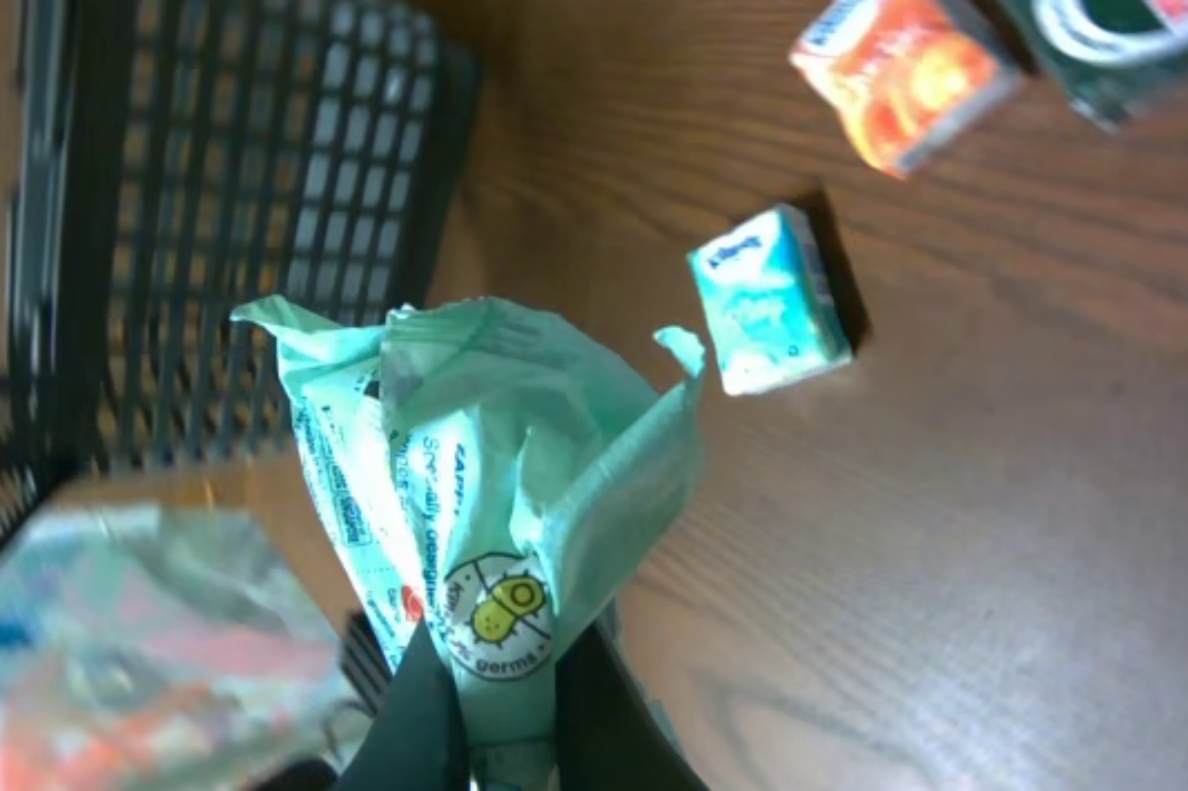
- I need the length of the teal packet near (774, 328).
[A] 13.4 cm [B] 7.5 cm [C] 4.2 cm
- [B]
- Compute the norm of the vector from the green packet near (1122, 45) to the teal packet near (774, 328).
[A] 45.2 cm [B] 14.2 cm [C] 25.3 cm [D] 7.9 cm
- [B]
